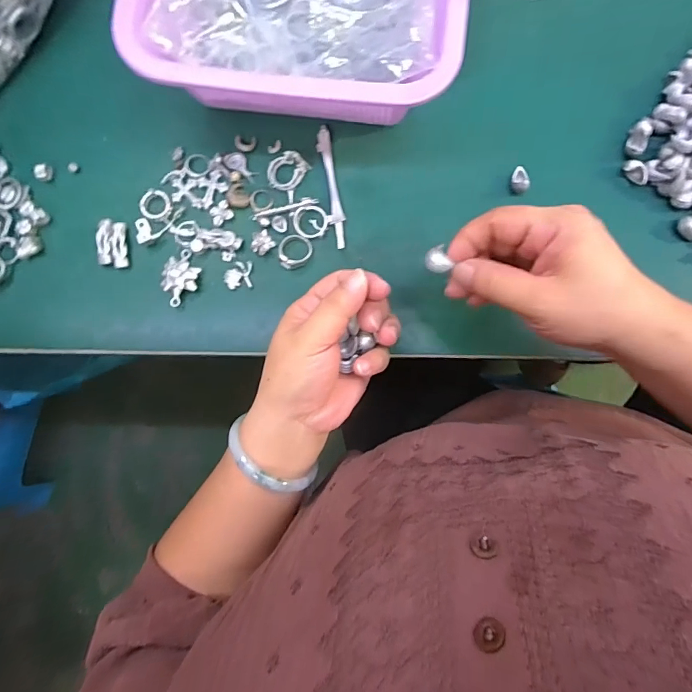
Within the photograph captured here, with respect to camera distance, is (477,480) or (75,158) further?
(75,158)

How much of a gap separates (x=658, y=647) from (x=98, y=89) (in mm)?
488

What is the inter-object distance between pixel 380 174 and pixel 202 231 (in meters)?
0.148

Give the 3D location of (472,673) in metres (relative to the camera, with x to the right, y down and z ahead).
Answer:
(0.048, 0.125, 0.164)

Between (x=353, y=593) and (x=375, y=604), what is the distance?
0.038 ft

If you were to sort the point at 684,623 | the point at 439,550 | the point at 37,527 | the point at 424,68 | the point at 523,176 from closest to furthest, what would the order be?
the point at 684,623, the point at 439,550, the point at 424,68, the point at 523,176, the point at 37,527

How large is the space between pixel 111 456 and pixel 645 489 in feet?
3.664

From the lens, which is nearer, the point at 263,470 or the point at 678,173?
the point at 263,470

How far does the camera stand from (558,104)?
13.91 inches

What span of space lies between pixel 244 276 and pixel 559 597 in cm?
28.0

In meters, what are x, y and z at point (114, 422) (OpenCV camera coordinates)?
(-0.552, 0.183, 1.023)

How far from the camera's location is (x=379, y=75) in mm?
282

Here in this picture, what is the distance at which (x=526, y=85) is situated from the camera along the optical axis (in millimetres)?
359

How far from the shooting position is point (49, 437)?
94.0 centimetres

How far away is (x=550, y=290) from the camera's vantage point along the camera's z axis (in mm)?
226

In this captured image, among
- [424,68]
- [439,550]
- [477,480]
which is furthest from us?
[424,68]

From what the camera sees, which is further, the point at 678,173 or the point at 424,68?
the point at 678,173

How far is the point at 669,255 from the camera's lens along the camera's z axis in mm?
338

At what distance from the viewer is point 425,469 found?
9.87 inches

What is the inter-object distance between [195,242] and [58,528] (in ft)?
3.410

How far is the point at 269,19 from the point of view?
1.057 ft

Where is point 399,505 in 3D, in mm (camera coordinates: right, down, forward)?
(28, 85, 229)

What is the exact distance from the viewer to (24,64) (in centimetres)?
35.5
